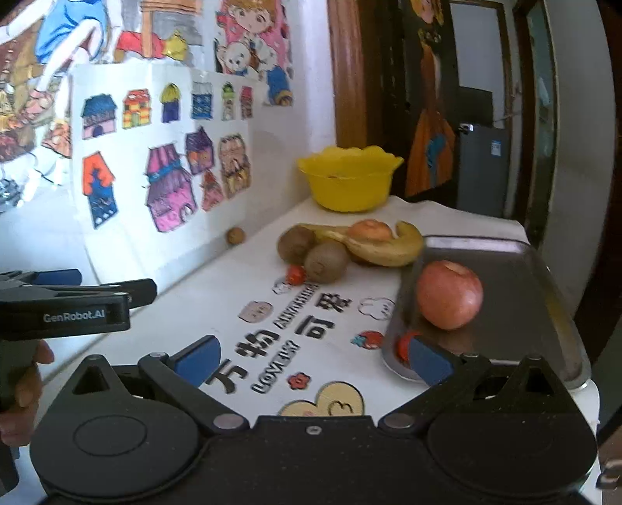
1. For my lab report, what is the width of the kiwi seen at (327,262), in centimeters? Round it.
5 cm
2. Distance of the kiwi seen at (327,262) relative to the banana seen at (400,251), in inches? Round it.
4 in
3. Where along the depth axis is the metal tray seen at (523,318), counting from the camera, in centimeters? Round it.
26 cm
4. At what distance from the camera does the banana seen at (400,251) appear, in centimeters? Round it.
34 cm
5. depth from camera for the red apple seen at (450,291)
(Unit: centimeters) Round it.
24 cm
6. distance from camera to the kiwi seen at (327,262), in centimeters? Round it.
34 cm
